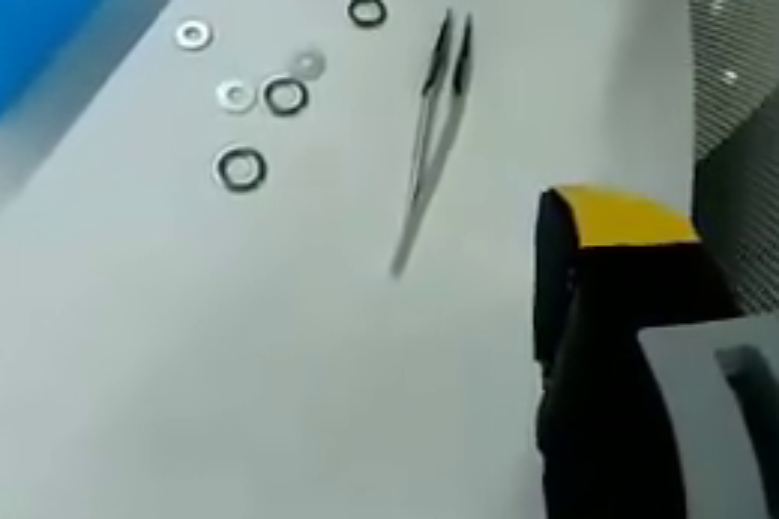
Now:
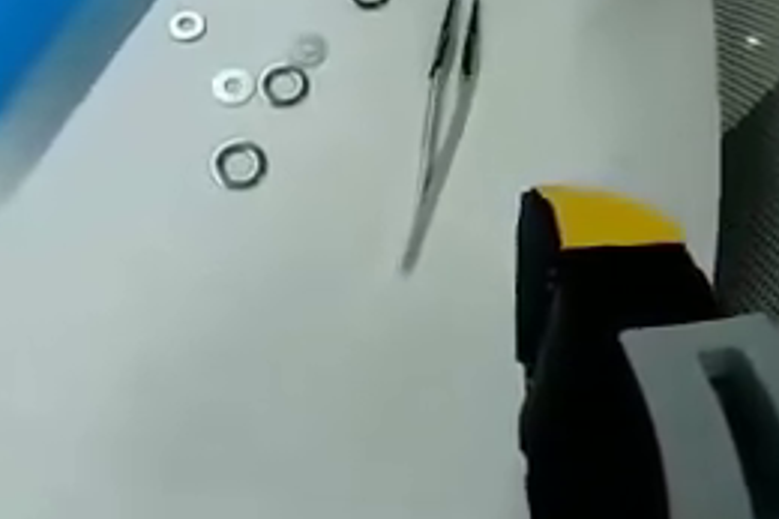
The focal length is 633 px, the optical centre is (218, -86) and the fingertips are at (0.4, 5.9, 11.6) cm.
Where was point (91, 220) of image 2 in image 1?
[96, 217]
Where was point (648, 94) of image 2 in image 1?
[628, 120]
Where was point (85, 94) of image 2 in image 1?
[93, 96]
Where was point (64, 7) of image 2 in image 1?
[76, 12]
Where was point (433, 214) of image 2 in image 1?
[421, 222]
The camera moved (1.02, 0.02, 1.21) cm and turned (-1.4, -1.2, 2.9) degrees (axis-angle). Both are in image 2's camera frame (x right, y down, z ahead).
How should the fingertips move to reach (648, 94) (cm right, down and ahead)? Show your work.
In image 1: (628, 120)
Lens distortion: too large to triangulate
Depth by eye ≈ 20.6 cm
Right of the camera ≈ 17.4 cm
Down from the camera ≈ 7.3 cm
From the fingertips = (right, down, depth) − fingertips = (17.4, 7.3, 20.6) − (0.4, 5.9, 11.6) = (17.0, 1.4, 9.0) cm
Between the fingers? no
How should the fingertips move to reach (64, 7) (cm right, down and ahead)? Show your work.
In image 1: (76, 12)
Lens distortion: small
With the camera's turn undone = (76, 12) rotated by (1.4, 1.2, -2.9) degrees = (95, 2)
Disparity in x = 95 − 64 = 31 px
Pixels from centre = 95 − 218 = -123 px
Depth = (focal length × move right − pixels from centre × move ahead) / disparity = (633 × 1.02 − (-123) × 1.21) / 31 = (645.66 − (-148.83)) / 31 = 794.49 / 31 = 25.6 cm
Right of the camera ≈ -6.4 cm
Down from the camera ≈ 3.9 cm
From the fingertips = (right, down, depth) − fingertips = (-6.4, 3.9, 25.6) − (0.4, 5.9, 11.6) = (-6.8, -2.0, 14.0) cm
Between the fingers? no
